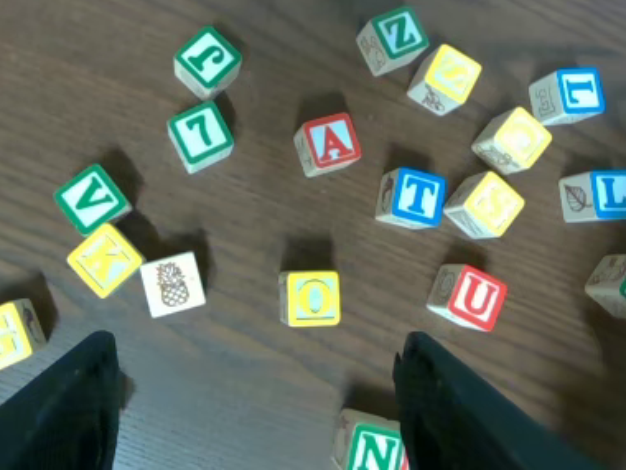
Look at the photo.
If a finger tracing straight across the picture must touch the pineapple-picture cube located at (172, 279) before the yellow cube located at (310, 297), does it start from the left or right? Left.
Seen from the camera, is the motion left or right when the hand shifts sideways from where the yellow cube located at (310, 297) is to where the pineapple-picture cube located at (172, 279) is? Left.
